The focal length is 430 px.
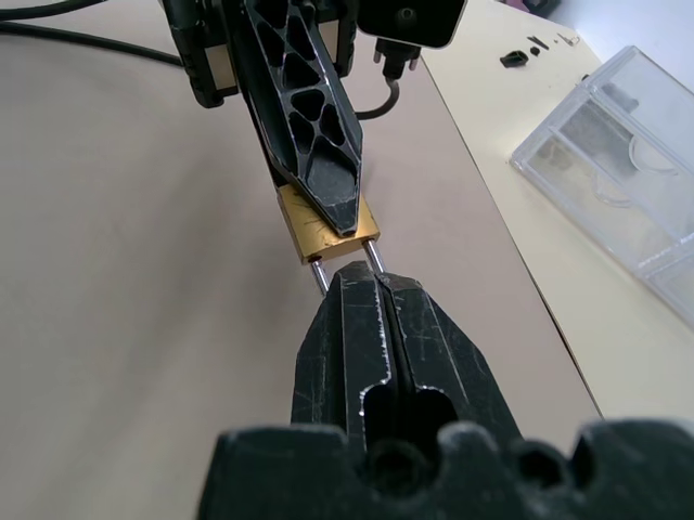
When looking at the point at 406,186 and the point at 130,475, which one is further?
the point at 406,186

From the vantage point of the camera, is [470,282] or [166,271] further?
[470,282]

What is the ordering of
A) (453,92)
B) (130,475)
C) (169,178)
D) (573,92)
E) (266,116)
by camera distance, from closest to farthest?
(266,116) → (130,475) → (169,178) → (573,92) → (453,92)

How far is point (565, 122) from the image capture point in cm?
33.0

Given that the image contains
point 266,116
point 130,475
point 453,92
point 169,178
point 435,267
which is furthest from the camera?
point 453,92

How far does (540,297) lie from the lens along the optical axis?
0.956 feet

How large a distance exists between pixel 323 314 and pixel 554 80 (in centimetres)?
55.0

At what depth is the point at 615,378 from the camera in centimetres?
27.7

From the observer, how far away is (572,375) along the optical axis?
0.867 ft

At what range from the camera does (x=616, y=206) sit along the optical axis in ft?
1.09

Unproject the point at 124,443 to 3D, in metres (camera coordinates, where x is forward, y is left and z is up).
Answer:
(0.159, 0.082, -0.069)

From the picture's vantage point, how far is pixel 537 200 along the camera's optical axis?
353 mm

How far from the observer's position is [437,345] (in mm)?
69

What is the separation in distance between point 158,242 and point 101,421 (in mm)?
82

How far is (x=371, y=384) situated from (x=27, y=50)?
274 millimetres

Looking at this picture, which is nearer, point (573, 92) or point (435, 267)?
point (435, 267)

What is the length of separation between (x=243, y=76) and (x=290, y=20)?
2.2 centimetres

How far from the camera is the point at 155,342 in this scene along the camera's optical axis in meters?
0.18

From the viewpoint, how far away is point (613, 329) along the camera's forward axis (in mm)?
303

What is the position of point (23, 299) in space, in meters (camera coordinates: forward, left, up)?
(0.167, 0.126, -0.016)

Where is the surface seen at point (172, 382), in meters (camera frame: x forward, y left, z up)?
(0.176, 0.070, -0.051)

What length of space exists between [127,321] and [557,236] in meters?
0.31

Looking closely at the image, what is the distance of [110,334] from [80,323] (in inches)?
0.47
